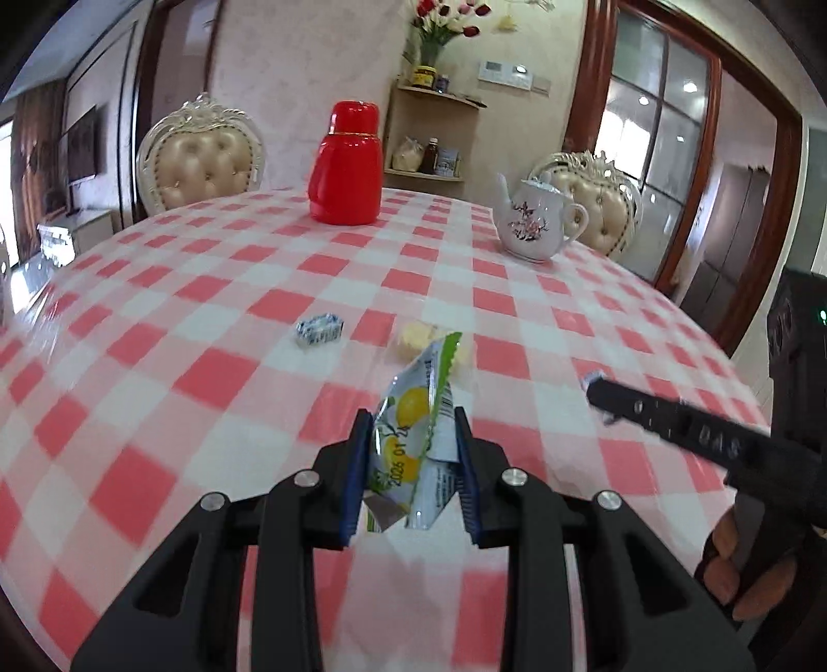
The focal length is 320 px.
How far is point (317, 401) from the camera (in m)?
0.21
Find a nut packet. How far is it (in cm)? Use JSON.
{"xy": [412, 472], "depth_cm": 9.3}
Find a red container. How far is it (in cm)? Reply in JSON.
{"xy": [346, 178], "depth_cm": 49.2}
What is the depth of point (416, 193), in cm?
89.7
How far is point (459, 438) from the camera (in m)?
0.10
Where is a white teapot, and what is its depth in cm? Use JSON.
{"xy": [530, 220], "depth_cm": 49.5}
